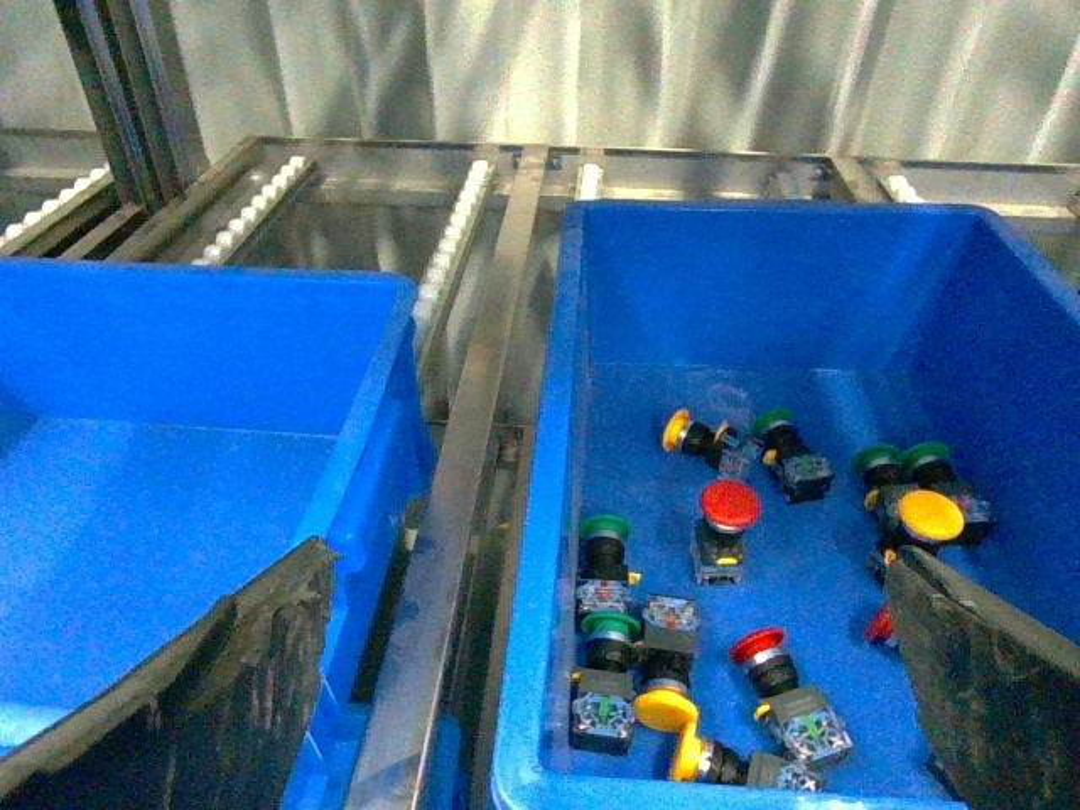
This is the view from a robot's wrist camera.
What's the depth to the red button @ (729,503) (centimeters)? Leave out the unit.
48.2
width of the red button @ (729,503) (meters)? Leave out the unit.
0.042
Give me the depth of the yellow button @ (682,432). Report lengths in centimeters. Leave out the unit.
59.2
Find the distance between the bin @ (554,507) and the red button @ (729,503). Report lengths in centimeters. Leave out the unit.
19.3
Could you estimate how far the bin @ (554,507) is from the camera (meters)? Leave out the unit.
0.339
